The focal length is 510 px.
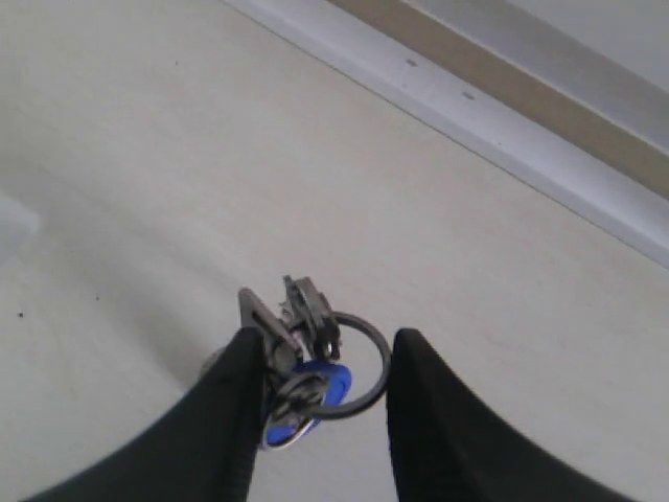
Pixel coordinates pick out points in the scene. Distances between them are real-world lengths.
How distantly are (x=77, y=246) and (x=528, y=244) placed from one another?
0.586 ft

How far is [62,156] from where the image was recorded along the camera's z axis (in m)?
0.202

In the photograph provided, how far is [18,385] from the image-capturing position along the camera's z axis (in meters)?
0.170

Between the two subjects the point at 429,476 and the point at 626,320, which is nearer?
the point at 429,476

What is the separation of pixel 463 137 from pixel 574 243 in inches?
2.56

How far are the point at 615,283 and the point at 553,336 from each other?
0.038 meters

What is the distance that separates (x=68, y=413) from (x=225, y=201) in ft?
0.296

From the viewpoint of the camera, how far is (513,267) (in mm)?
215

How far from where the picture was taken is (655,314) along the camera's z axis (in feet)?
0.707

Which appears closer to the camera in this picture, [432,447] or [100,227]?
[432,447]

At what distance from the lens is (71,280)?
18.5cm

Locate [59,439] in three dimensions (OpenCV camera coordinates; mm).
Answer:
(-87, 67, 166)

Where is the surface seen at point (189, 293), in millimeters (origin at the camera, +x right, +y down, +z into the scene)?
(-52, 23, 189)

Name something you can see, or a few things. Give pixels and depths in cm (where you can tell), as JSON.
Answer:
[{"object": "round blue fob", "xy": [337, 385]}, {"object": "keys", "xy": [297, 356], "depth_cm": 10.1}, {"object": "ring", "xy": [384, 360]}]

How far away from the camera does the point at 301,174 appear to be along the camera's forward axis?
0.213m

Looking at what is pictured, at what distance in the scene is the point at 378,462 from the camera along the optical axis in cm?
6.7

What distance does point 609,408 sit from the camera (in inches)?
7.79
